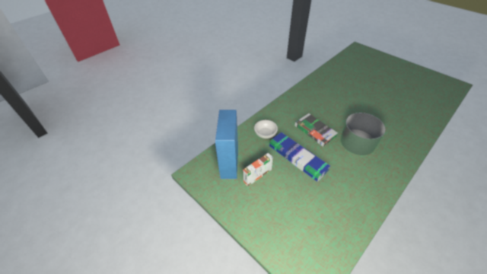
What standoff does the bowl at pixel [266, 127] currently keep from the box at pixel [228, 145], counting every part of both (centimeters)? 10
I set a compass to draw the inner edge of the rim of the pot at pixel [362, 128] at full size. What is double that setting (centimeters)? 14
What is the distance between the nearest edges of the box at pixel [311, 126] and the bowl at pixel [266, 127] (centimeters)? 9
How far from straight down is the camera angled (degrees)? 43
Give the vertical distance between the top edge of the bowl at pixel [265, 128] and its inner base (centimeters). 3
